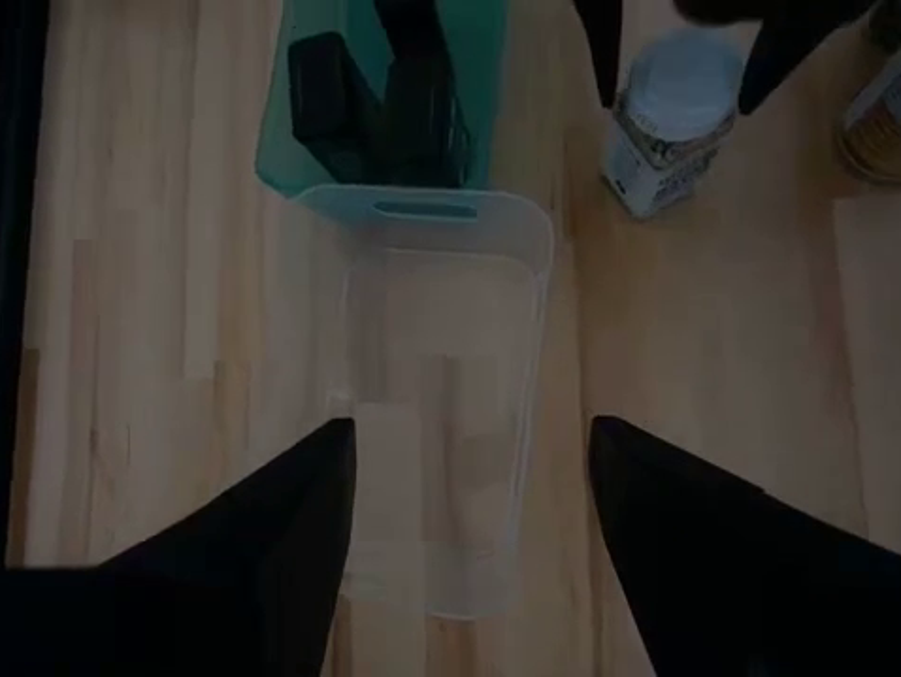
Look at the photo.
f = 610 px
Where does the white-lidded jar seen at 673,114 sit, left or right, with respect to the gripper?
Hmm, right.
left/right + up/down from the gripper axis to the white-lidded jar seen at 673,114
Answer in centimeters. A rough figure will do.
The gripper should go 9 cm right and 6 cm up.
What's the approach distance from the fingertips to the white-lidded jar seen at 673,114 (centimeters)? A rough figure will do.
I'd say 17 cm.
